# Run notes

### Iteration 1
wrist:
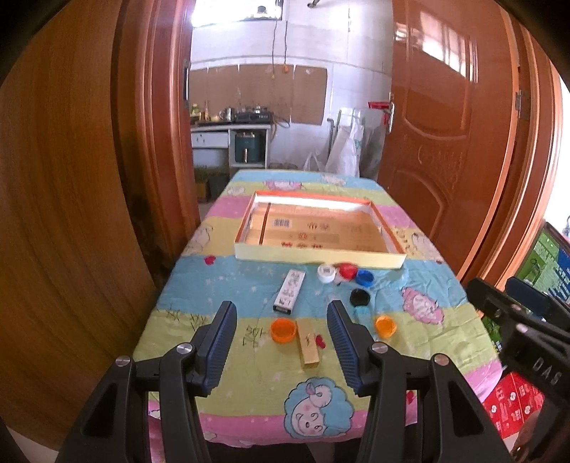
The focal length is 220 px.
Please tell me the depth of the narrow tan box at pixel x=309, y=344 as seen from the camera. I'd say 229 mm.

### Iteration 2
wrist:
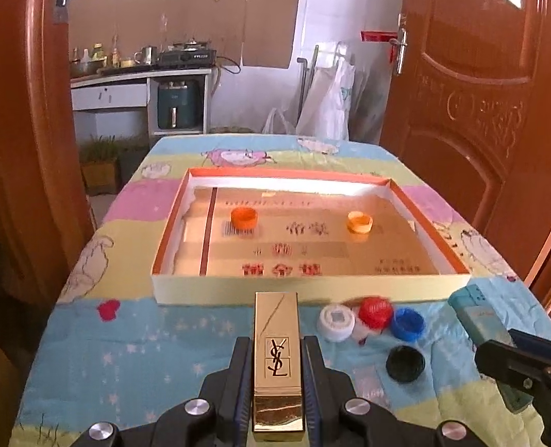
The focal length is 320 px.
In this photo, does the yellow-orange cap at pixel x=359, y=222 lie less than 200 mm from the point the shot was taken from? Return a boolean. False
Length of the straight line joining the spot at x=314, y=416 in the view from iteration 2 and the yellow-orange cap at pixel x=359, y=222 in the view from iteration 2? Close to 320 mm.
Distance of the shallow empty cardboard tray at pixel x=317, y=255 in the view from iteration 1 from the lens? That's 349 mm.

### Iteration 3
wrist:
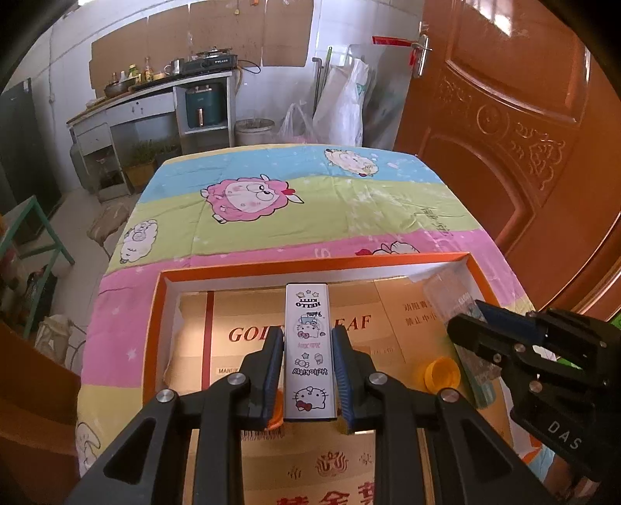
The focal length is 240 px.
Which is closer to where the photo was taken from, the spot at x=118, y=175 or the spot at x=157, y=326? That would be the spot at x=157, y=326.
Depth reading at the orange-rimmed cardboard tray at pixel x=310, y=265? The orange-rimmed cardboard tray at pixel x=310, y=265 sits about 190 mm away.
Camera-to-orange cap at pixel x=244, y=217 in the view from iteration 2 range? About 351 mm.
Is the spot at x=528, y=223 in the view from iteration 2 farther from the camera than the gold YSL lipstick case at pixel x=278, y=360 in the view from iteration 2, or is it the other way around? Looks like the spot at x=528, y=223 in the view from iteration 2.

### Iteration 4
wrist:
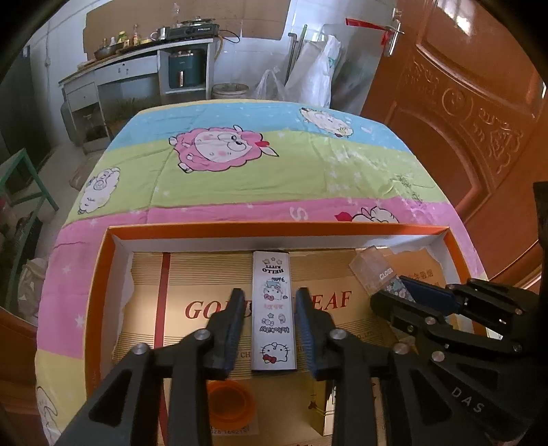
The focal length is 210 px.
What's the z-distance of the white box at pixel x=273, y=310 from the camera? Roughly 115 mm.
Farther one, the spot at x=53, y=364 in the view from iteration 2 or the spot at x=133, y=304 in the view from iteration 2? The spot at x=133, y=304 in the view from iteration 2, it's more distant.

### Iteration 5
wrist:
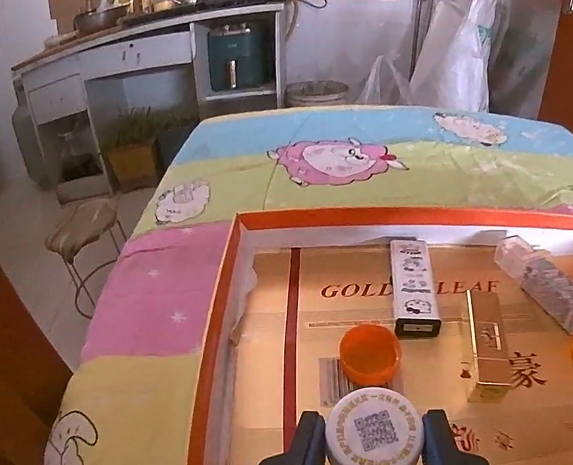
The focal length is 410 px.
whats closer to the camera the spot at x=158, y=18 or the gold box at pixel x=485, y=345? The gold box at pixel x=485, y=345 is closer to the camera.
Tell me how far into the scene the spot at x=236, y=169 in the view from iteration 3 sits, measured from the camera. It's 335 mm away.
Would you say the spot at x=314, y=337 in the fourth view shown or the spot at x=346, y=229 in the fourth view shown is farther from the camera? Looks like the spot at x=346, y=229 in the fourth view shown.

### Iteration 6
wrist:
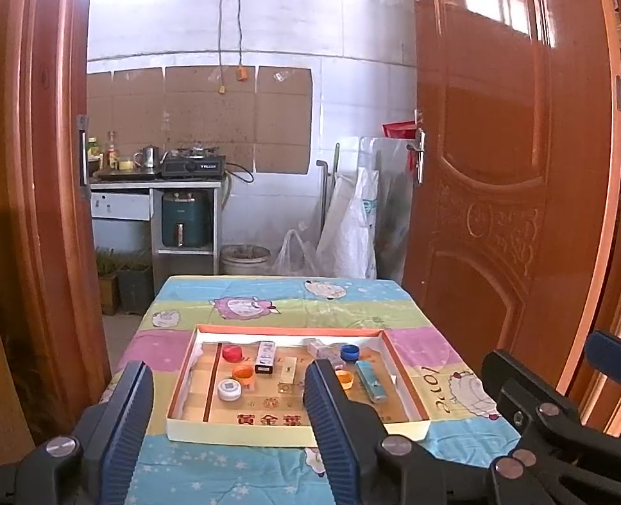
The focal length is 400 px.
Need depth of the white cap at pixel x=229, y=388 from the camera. The camera is 463 mm from the white cap at pixel x=229, y=388.
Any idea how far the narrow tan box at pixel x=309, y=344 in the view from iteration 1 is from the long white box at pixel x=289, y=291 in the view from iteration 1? Straight line: 88 mm.
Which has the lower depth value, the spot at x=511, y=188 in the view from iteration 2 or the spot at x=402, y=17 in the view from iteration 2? The spot at x=511, y=188 in the view from iteration 2 is in front.
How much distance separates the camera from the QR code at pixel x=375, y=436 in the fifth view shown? Its depth is about 100 mm.
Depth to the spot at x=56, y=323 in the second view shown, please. Close to 212 mm.
